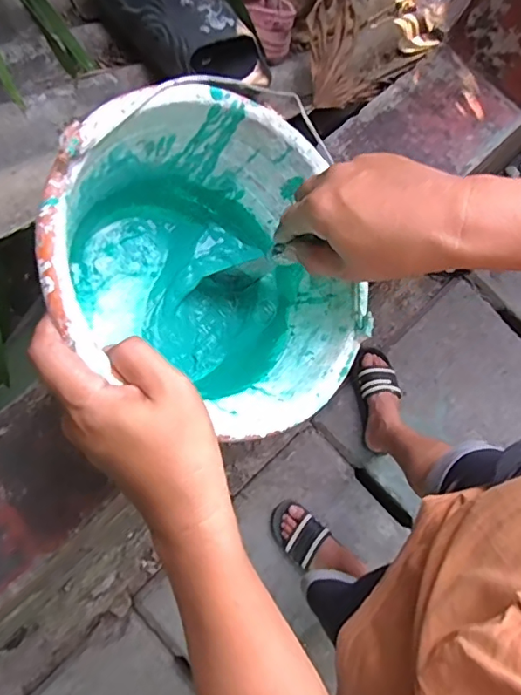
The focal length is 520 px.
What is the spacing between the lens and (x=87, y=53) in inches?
21.88

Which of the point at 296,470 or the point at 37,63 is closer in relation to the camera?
the point at 37,63

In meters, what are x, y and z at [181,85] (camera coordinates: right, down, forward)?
(-0.053, -0.178, 0.349)

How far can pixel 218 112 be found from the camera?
377 millimetres

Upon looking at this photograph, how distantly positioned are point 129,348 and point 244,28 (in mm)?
415

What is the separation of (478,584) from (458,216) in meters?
0.25

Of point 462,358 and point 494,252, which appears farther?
point 462,358

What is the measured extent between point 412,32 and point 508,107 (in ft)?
0.88

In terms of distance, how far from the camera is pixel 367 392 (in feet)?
4.32

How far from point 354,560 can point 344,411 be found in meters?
0.36

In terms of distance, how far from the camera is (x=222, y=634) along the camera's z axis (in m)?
0.29

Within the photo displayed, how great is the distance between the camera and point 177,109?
357 mm

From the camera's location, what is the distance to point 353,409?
1361mm

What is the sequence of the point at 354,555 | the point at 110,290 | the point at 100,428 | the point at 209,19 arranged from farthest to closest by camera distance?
the point at 354,555 > the point at 209,19 > the point at 110,290 > the point at 100,428

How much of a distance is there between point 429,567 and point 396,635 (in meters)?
0.09

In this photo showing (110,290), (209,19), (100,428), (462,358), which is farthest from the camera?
(462,358)

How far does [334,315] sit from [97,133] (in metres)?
0.22

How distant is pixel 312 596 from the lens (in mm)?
763

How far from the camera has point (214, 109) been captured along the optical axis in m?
0.37

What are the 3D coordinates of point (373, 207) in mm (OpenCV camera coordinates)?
(68, -84, 306)

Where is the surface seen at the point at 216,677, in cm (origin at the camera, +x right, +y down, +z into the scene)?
(-2.4, 18.3, 29.3)

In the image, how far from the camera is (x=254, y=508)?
4.262 ft

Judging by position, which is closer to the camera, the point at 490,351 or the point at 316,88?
the point at 316,88
